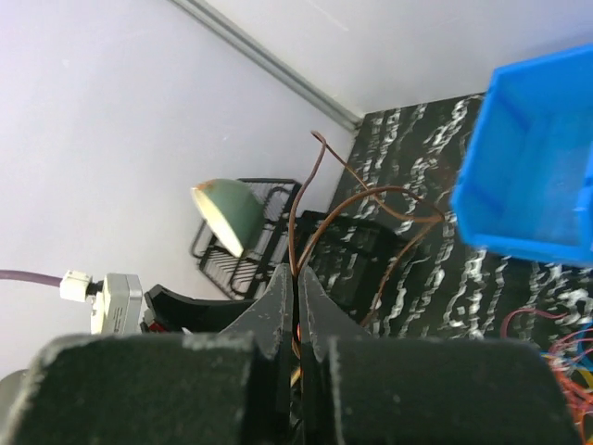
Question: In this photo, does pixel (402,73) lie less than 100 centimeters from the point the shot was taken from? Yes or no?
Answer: yes

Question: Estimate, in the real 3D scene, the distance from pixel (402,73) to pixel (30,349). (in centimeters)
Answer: Just about 85.1 centimeters.

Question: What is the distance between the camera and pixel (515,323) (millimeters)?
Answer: Roughly 461 millimeters from the viewpoint.

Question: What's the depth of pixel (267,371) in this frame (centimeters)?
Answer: It's about 4.4 centimeters away.

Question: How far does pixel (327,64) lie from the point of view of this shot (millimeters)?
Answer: That's 735 millimeters.

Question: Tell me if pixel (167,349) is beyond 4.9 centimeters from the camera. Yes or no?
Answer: no

